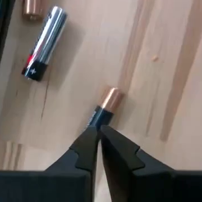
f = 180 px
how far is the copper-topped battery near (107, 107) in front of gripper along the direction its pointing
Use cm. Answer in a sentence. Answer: Along where the gripper points, the separation between its tips and the copper-topped battery near (107, 107) is 2.7 centimetres.
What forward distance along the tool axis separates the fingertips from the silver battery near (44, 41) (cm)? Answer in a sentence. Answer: In the gripper's forward direction, the gap from the tips to the silver battery near (44, 41) measures 2.4 centimetres.
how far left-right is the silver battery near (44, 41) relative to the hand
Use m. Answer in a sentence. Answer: The side-to-side move that centers the gripper on the silver battery near (44, 41) is 0.036 metres to the left.
